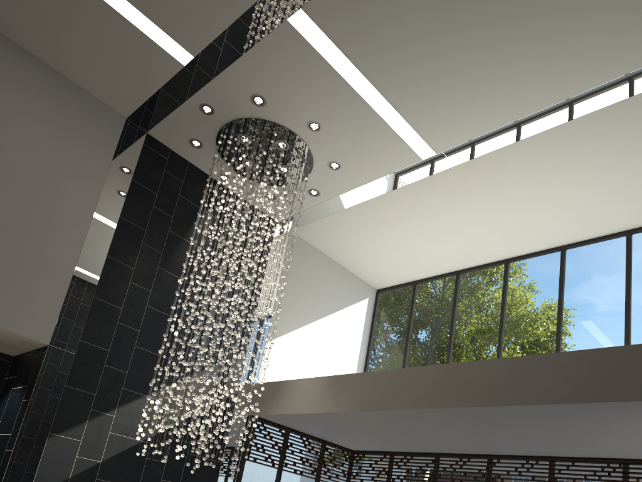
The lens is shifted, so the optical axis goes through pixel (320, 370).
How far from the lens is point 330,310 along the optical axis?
9409 mm

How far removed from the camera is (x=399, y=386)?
20.3ft

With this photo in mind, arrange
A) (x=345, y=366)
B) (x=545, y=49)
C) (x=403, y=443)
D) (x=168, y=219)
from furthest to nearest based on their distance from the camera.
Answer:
(x=345, y=366)
(x=403, y=443)
(x=168, y=219)
(x=545, y=49)

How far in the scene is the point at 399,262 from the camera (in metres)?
9.24

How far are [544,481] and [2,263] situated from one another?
689cm

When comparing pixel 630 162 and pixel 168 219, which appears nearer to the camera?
pixel 630 162

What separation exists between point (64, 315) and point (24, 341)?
1.70 ft

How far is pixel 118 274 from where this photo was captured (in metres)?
6.72

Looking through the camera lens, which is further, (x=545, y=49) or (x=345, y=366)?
(x=345, y=366)

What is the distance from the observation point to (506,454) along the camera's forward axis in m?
7.39

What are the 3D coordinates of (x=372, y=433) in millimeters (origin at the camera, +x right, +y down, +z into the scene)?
(735, 894, 7679)

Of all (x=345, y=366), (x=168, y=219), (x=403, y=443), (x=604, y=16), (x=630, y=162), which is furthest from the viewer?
(x=345, y=366)

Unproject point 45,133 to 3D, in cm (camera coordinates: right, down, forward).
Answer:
(-318, -274, 624)

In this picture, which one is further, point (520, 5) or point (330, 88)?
point (330, 88)

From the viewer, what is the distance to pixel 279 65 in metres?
5.74

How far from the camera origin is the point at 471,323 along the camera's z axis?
8.62 meters

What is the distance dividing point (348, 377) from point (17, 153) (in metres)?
4.55

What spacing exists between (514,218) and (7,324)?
650cm

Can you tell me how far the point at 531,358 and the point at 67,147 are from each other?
5.75m

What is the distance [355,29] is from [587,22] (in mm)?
2065

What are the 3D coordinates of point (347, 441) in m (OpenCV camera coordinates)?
(0.43, 1.13, 8.64)

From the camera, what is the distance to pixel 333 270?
31.3 ft

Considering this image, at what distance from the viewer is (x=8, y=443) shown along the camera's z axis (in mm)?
5916
